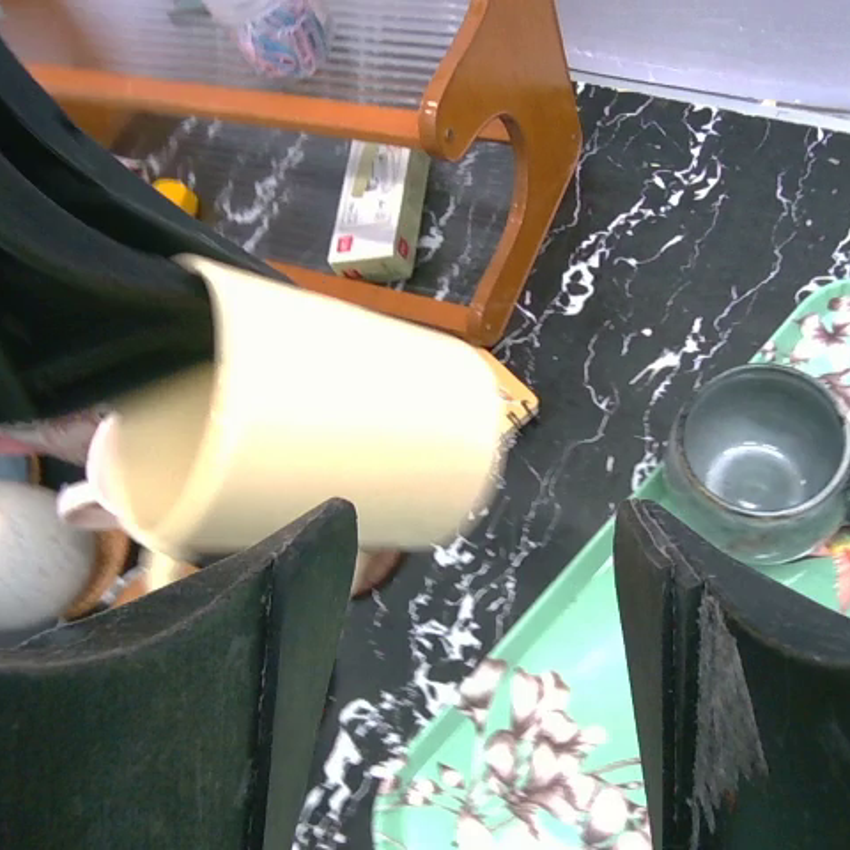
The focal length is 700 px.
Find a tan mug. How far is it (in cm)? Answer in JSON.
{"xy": [326, 397], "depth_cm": 18.4}
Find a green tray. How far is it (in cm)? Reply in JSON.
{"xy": [530, 762], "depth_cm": 38.1}
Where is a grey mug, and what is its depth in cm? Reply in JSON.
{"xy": [765, 473], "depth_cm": 40.1}
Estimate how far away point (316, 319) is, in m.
0.193
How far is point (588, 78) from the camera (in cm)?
56.9
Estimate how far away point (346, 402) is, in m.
0.189
